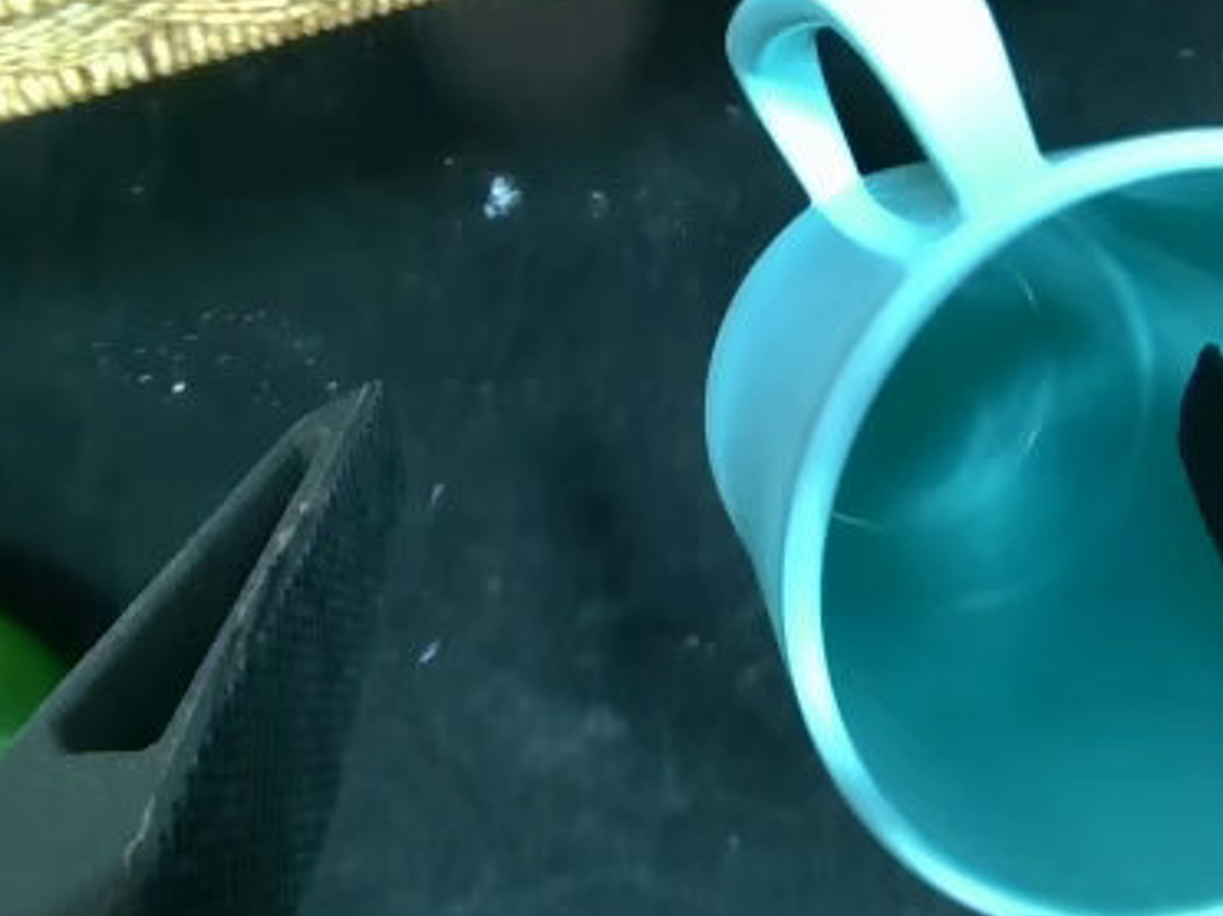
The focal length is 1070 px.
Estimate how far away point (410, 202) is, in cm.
17.0
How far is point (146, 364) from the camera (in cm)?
17.1
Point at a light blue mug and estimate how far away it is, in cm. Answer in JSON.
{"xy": [1013, 637], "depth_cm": 16.1}
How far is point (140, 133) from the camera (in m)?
0.163
